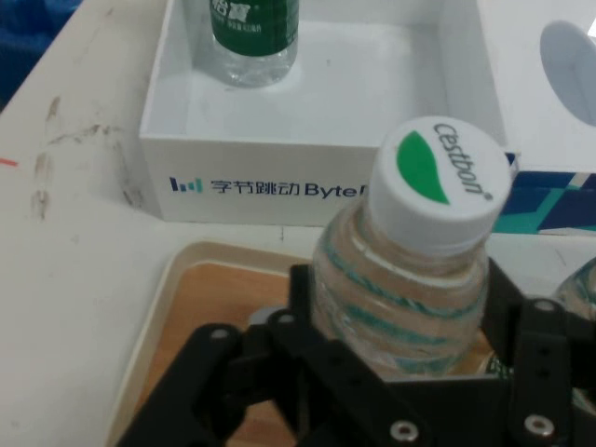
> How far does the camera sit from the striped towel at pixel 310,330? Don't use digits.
Not in view
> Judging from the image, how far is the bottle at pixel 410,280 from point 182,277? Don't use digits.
Twenty centimetres
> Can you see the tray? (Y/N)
Y
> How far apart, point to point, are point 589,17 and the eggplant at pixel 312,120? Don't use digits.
Can't see any eggplant
